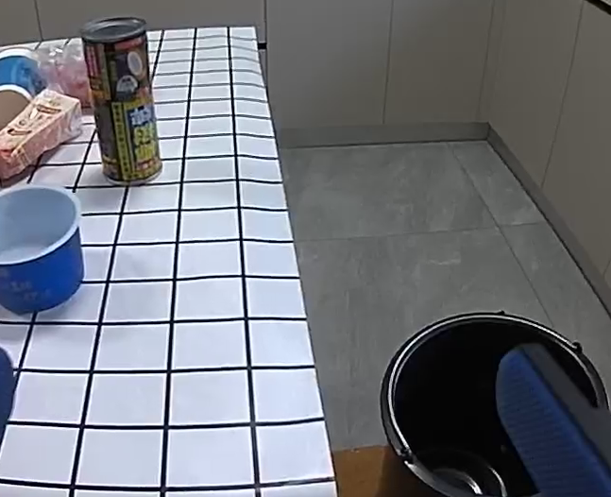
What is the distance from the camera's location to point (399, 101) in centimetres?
206.6

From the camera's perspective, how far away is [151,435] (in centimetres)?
28.4

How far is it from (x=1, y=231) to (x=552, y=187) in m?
1.72

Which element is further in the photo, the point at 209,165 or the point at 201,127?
the point at 201,127

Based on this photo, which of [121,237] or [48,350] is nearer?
[48,350]

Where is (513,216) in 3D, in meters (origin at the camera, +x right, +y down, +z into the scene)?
(0.700, -0.093, 1.858)

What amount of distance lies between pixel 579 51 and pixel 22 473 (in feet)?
5.47

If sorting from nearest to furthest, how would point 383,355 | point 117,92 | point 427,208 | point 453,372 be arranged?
point 117,92
point 453,372
point 383,355
point 427,208

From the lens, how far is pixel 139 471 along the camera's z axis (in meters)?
0.27

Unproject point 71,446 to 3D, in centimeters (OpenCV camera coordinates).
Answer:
(-12.0, 10.7, 27.4)

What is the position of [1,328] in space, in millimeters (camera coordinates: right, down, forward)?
(-192, 55, 331)

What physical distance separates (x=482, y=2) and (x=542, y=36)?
1.016 ft

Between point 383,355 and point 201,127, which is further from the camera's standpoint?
point 383,355

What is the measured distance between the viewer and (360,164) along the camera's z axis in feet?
6.78

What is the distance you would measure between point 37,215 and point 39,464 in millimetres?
180

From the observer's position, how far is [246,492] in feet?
0.86

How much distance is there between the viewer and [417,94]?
205.0cm

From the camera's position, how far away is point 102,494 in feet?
0.83

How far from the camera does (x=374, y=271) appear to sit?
165.2 centimetres

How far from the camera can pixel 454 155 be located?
84.36 inches

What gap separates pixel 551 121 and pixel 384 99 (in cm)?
62.8

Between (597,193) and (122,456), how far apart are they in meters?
1.56

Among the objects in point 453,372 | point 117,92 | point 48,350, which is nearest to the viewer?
point 48,350
